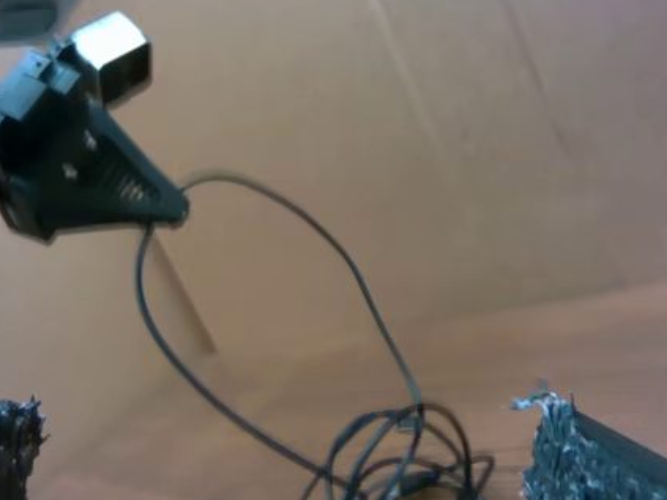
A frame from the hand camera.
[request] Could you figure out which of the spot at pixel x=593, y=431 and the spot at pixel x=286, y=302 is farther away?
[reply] Probably the spot at pixel x=286, y=302.
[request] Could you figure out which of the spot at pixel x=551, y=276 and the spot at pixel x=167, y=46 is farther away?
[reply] Probably the spot at pixel x=167, y=46.
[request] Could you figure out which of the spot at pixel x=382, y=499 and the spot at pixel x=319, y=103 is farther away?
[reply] Probably the spot at pixel x=319, y=103.
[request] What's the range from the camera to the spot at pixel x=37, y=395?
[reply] 35.0 inches from the camera.
